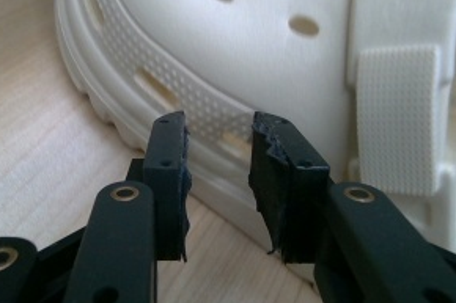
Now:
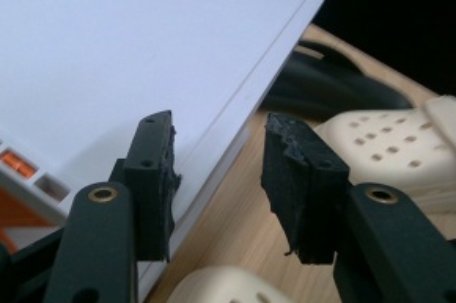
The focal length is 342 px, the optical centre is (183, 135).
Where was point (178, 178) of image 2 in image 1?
on the gripper
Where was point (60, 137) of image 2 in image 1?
out of view
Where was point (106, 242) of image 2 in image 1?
on the gripper
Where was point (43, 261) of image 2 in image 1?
on the gripper
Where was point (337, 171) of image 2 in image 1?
on the gripper
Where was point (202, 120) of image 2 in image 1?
out of view
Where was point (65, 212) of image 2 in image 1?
on the gripper
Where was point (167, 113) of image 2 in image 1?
on the gripper
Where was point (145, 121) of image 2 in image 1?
on the gripper
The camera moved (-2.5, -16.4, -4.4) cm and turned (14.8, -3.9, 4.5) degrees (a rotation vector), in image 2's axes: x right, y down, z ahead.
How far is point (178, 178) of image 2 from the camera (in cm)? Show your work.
Match in image 1: it moves with the camera, so can't triangulate
Estimated depth: about 9.8 cm
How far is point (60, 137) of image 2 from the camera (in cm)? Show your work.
Match in image 1: out of view, so can't triangulate
Estimated depth: about 11.0 cm
